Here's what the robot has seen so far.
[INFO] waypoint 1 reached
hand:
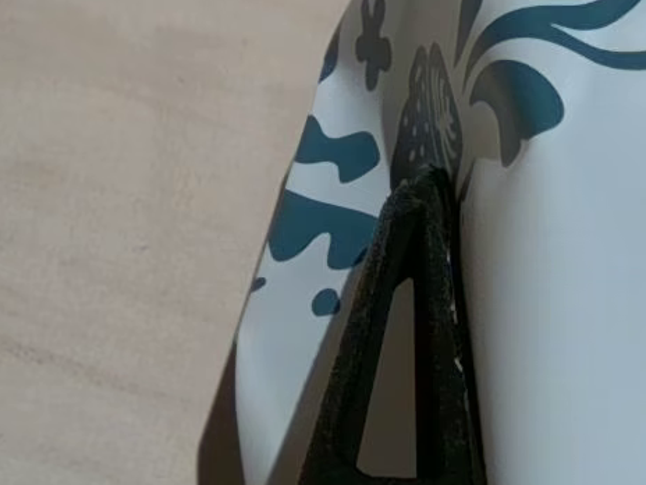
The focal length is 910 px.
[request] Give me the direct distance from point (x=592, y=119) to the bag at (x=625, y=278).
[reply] 0.020m.
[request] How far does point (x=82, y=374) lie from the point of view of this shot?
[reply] 0.177m.
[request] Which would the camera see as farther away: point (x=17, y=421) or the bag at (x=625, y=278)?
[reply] Point (x=17, y=421).
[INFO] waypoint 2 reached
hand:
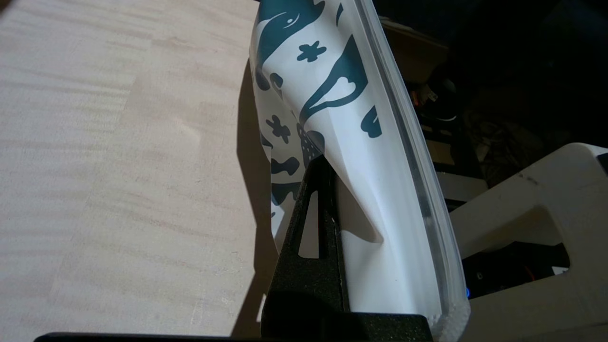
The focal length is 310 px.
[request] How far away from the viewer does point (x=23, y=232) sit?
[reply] 0.133m.
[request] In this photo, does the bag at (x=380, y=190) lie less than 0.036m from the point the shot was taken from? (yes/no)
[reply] No.
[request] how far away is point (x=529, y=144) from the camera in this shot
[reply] 1.415m.
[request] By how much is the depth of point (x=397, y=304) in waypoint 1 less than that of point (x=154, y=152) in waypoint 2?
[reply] 0.078m.
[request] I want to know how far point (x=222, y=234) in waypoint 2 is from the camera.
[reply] 0.163m.
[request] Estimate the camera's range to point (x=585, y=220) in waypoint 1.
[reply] 0.088m.
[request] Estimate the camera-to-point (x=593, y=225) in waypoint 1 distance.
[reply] 0.087m.
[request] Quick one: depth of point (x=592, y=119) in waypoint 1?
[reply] 0.095m.
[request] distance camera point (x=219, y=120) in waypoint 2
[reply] 0.201m.
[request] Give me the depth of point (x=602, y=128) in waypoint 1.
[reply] 0.094m.
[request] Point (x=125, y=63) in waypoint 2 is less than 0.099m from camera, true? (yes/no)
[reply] No.
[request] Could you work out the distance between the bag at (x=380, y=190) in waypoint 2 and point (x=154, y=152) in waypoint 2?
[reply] 0.139m.
